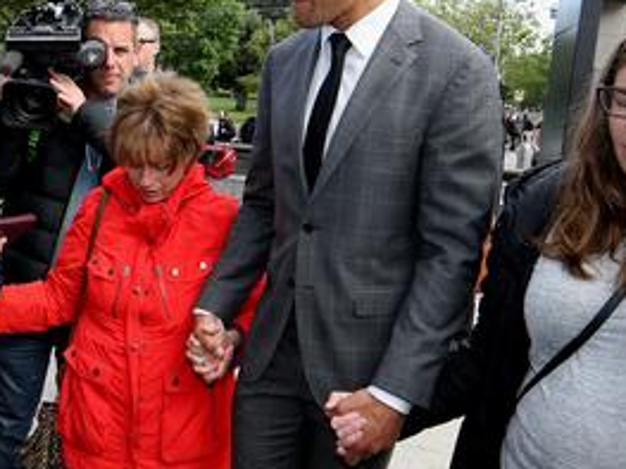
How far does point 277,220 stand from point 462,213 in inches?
17.6

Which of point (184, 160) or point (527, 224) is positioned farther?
point (184, 160)

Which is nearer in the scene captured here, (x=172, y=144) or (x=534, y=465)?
(x=534, y=465)

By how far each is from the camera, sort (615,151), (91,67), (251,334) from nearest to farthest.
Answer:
1. (615,151)
2. (251,334)
3. (91,67)

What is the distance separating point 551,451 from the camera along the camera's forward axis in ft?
5.53

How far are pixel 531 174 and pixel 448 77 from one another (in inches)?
10.8

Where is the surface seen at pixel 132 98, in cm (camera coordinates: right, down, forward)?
(-47, -36, 221)

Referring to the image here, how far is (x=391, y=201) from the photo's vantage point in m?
1.91

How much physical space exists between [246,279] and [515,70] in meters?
53.3

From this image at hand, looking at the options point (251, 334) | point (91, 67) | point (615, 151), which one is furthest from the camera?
point (91, 67)

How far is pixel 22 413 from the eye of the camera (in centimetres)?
288

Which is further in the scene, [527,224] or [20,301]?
[20,301]

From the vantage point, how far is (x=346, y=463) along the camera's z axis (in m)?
1.96

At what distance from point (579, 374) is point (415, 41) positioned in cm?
78

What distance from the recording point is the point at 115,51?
292 centimetres

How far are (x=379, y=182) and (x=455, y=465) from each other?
24.8 inches

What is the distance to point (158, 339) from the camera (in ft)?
7.11

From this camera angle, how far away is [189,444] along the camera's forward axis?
2196 millimetres

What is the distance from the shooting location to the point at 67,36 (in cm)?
269

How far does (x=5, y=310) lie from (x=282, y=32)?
4584 cm

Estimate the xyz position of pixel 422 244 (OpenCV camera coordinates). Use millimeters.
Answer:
(232, 22, 1934)

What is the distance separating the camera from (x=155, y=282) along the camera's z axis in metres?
2.18

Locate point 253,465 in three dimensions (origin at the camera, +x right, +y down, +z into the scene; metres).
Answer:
(-0.15, 0.56, 2.06)
